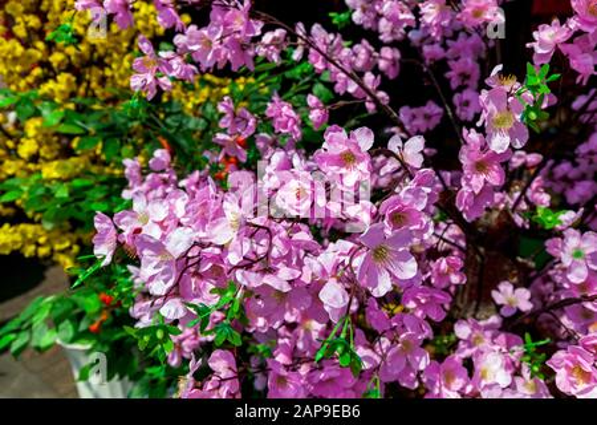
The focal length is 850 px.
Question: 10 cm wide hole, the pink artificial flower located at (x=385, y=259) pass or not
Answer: Yes

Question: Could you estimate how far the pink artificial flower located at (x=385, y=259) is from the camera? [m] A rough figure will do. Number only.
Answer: 0.59

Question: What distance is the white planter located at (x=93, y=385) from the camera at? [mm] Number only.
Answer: 1222

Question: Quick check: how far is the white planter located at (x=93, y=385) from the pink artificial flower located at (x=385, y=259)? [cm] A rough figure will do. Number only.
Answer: 76

